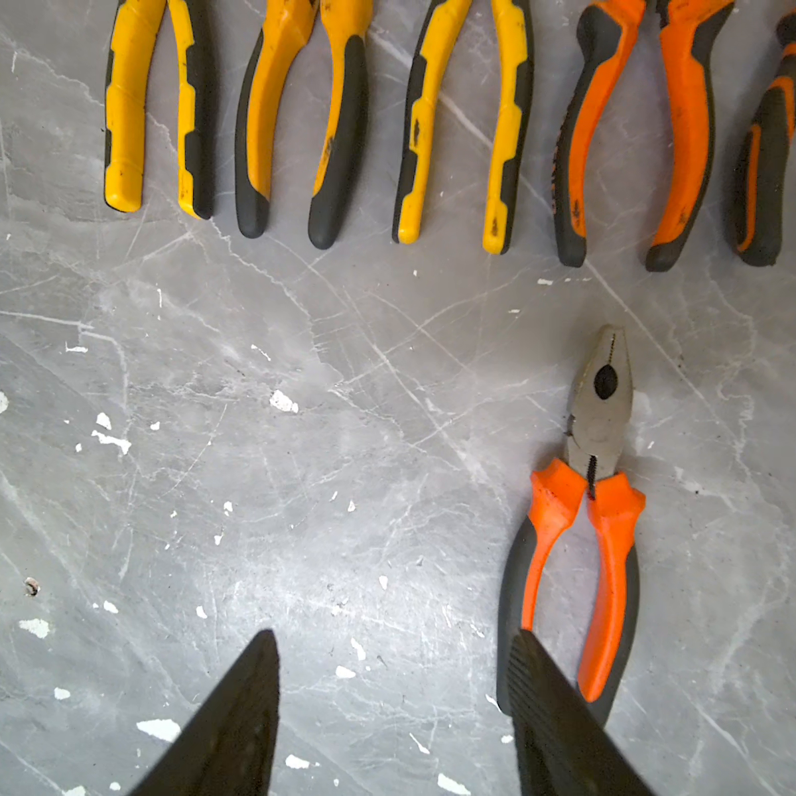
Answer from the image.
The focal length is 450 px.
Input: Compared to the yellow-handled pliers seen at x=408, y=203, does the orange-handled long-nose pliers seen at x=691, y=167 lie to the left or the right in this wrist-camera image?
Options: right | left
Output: right
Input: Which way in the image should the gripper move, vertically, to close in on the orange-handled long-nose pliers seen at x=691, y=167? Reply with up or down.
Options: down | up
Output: up
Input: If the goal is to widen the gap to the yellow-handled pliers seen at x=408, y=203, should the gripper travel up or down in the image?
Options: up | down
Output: down
